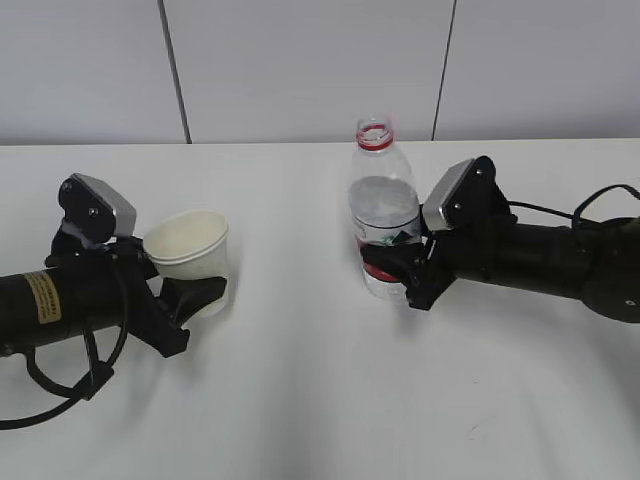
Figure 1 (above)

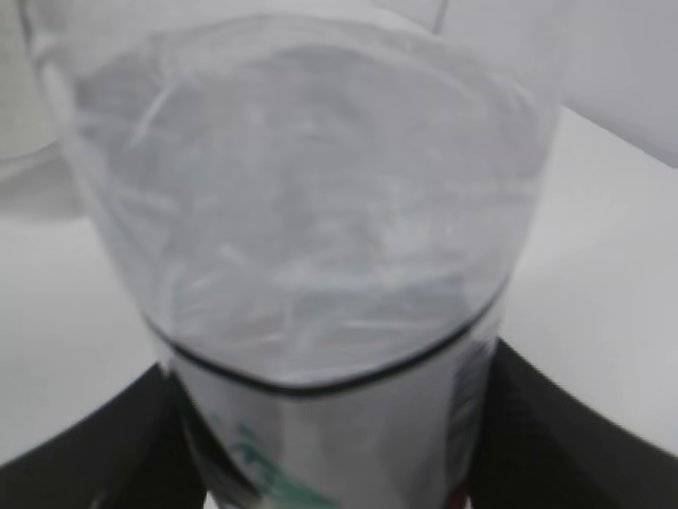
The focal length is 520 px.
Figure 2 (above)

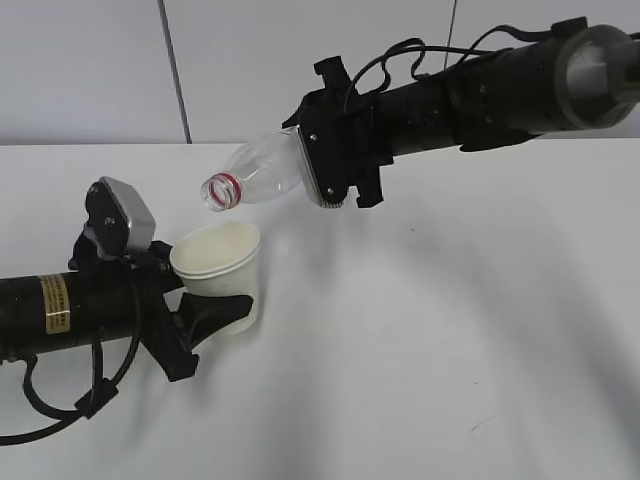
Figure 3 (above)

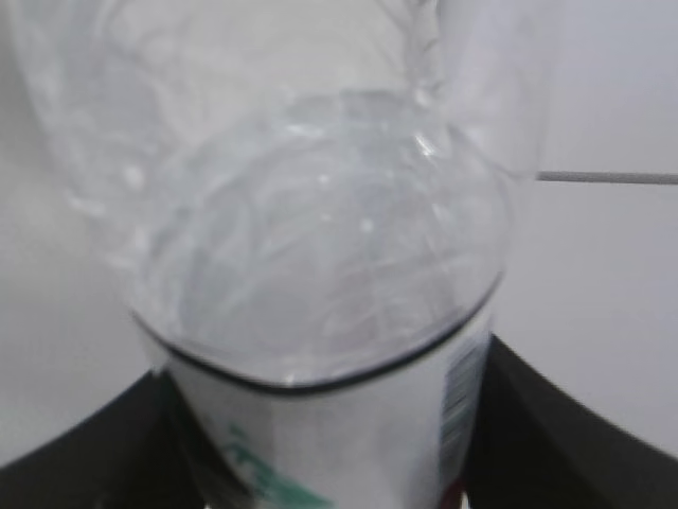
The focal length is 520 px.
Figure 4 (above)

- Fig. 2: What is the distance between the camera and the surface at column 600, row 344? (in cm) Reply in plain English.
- It's about 23.4 centimetres away.
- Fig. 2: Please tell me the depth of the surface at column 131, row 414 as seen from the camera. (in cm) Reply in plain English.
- Estimated at 7.9 centimetres.
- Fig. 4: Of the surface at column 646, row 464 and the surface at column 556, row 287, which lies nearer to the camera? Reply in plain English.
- The surface at column 646, row 464 sits closer.
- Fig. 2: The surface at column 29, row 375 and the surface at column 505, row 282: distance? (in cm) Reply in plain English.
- It comes to 20.8 centimetres.
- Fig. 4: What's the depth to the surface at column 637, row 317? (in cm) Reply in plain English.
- Depth: 25.9 centimetres.
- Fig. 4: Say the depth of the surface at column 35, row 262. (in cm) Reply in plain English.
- The surface at column 35, row 262 sits about 20.9 centimetres away.
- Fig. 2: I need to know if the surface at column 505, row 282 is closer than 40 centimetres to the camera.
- Yes
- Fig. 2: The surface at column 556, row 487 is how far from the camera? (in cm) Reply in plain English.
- 6.3 centimetres from the camera.
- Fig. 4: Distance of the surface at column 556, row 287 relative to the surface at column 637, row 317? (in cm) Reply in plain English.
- 3.9 centimetres
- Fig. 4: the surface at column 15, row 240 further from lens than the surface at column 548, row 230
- No
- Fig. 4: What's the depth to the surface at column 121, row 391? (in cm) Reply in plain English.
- Its depth is about 24.2 centimetres.
